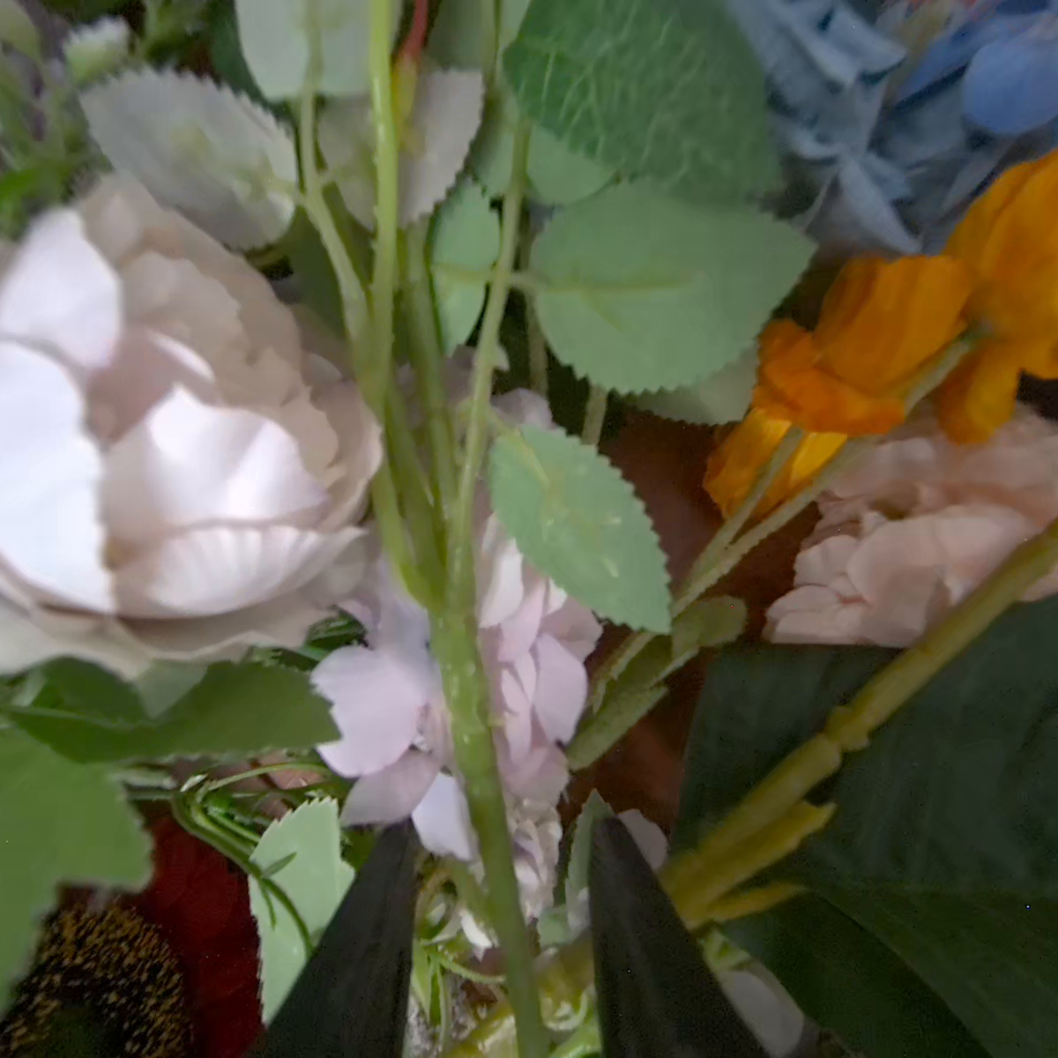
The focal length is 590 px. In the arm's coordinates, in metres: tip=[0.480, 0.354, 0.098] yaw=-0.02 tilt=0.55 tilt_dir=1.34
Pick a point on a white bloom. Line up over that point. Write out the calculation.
White bloom: at (939, 504)
Going straight down, the gripper lands at: (495, 855)
Gap right in the picture: about 0.107 m
Gap up in the picture: about 0.055 m
Picture right, in the arm's axes = (cos(yaw), sin(yaw)) = (cos(-0.02), sin(-0.02)) = (1.000, -0.020)
Picture up, in the arm's axes = (-sin(yaw), cos(yaw)) = (0.020, 1.000)
Move = gap right * picture right + gap up * picture up = 0.107 * (1.000, -0.020) + 0.055 * (0.020, 1.000) = (0.108, 0.053) m
New position = tip + move = (0.480, 0.354) + (0.108, 0.053) = (0.588, 0.407) m
Distance to move = sqrt(0.108^2 + 0.053^2) = 0.120 m
Lined up already (within 0.02 m)? 0.120 >= 0.02, so no
